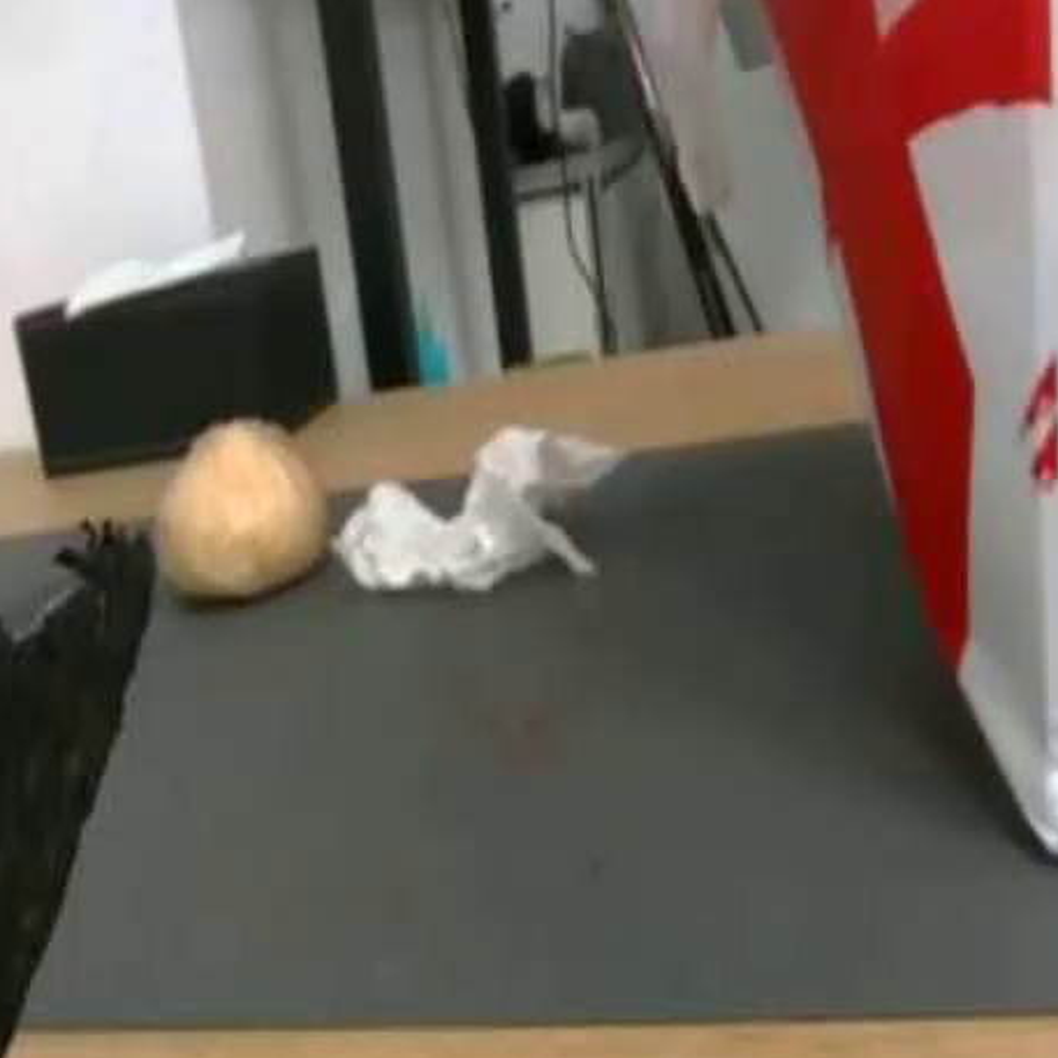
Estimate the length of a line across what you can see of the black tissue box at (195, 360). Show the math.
Actual span ≈ 23.1 cm
Edge pixels: (31, 399), (327, 330)
Span in pixels = √((327 − 31)² + (399 − 330)²) = 304 px
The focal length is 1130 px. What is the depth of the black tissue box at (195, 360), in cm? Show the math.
Depth = focal length × actual span / span in pixels = 1130 × 23.1 / 304 = 85.9 cm
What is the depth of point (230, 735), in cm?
41.7
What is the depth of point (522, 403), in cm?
79.0
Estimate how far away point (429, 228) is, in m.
1.389
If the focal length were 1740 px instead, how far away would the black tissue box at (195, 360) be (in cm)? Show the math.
Depth = focal length × actual span / span in pixels = 1740 × 23.1 / 304 = 132.2 cm
